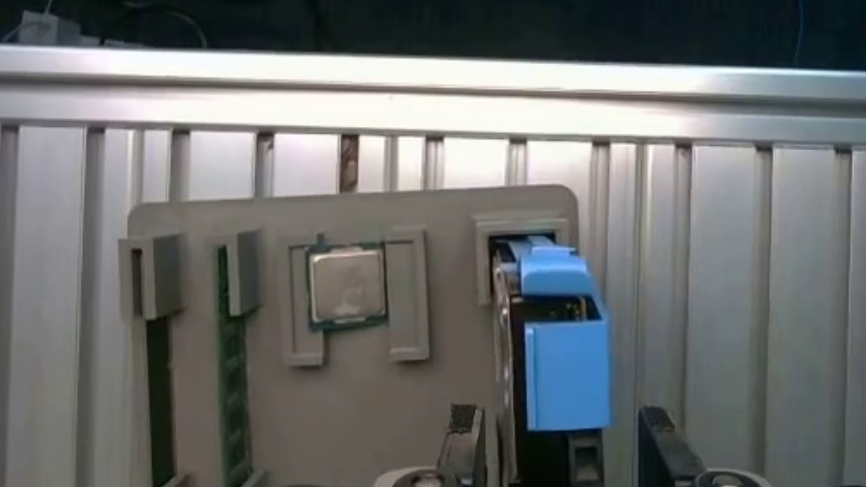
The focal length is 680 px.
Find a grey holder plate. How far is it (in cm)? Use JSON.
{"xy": [429, 248], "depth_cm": 31.4}
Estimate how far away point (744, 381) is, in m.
0.329
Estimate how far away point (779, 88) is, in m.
0.329
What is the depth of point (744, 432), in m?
0.328
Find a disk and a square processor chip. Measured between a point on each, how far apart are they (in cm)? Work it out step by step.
Disk: pixel (550, 370), depth: about 16.5 cm
Square processor chip: pixel (346, 284), depth: about 30.5 cm
Difference across the image: about 8.6 cm
Depth difference = 30.5 - 16.5 = 14.0 cm
Straight-line distance = sqrt(difference across the image^2 + depth difference^2) = sqrt(8.6^2 + 14.0^2) = 16.4 cm
